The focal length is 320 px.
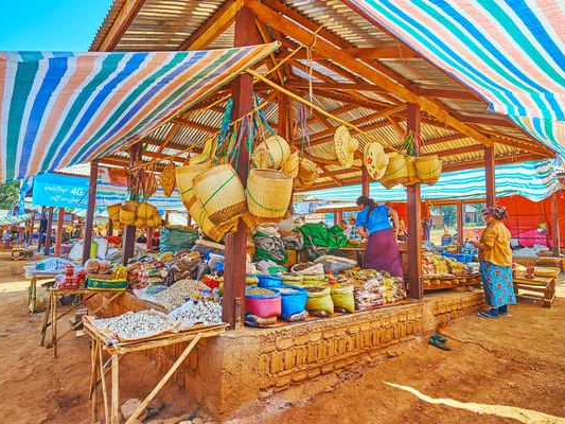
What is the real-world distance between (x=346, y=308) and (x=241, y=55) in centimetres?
282

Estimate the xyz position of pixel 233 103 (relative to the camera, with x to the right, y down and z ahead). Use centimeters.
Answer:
(-48, -106, 313)

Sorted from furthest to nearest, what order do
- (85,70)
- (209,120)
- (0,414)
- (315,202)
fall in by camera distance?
(315,202), (209,120), (0,414), (85,70)

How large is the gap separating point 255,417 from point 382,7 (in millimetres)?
3105

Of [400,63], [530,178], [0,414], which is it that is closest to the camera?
[0,414]

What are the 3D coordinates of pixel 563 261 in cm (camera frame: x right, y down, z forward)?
(910, 160, 1086)

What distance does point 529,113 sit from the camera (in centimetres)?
260

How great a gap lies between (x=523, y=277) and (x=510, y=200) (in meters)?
9.22

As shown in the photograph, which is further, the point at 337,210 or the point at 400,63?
the point at 337,210

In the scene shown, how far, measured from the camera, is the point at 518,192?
9.34m

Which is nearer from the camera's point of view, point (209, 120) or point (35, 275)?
point (35, 275)

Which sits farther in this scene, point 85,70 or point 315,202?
point 315,202

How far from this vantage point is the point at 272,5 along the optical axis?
3516 millimetres

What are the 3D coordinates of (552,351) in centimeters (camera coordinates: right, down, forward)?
(348, 180, 431)

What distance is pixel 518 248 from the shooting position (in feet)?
43.5

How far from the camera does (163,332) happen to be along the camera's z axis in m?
2.47

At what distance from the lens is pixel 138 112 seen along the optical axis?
3.16 meters

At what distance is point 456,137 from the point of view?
23.3 ft

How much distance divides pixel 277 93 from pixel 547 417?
5314 mm

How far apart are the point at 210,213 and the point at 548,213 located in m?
15.5

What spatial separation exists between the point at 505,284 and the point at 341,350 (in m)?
3.84

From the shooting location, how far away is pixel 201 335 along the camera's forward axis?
8.50ft

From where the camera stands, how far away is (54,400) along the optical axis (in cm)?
308
